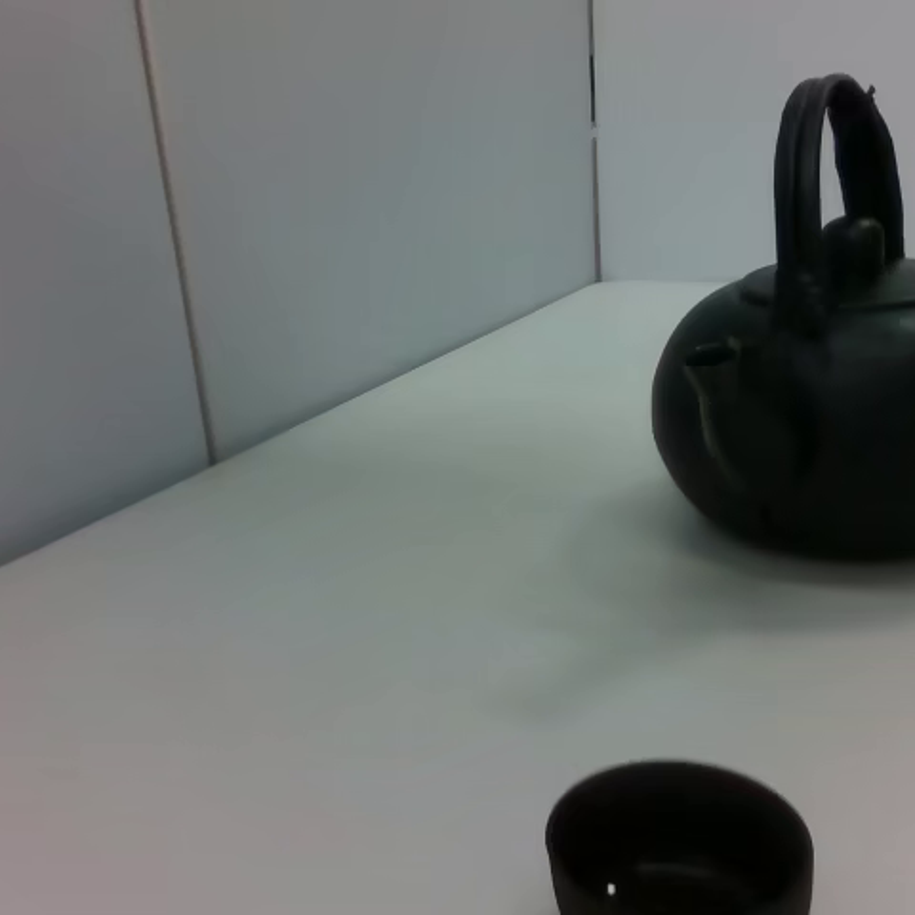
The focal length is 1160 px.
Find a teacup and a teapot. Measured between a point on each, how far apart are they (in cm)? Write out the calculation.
Teacup: at (679, 862), depth ~ 25.4 cm
Teapot: at (851, 429), depth ~ 36.1 cm
Gap in the image plane ~ 12.5 cm
Depth gap = 36.1 - 25.4 = 10.7 cm
Straight-line distance = sqrt(gap in the image plane**2 + depth gap**2) = sqrt(12.5**2 + 10.7**2) = 16.5 cm
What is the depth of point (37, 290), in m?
0.469
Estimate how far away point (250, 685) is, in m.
0.360
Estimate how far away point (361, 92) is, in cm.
60.6
